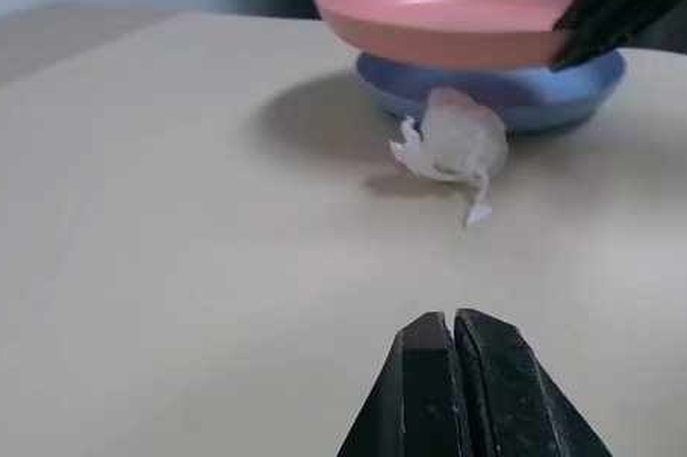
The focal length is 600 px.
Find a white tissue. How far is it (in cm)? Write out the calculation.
Position in the image: (460, 147)
Endpoints: (434, 180), (496, 115)
Size in the image = sqrt((496 - 434)^2 + (180 - 115)^2) = 90 px
Physical size ≈ 4.7 cm
Depth = focal length * physical size / size in the image = 600 * 4.7 / 90 = 31.3 cm
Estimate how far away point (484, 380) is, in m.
0.072
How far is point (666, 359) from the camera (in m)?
0.226
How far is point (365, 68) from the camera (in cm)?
41.3
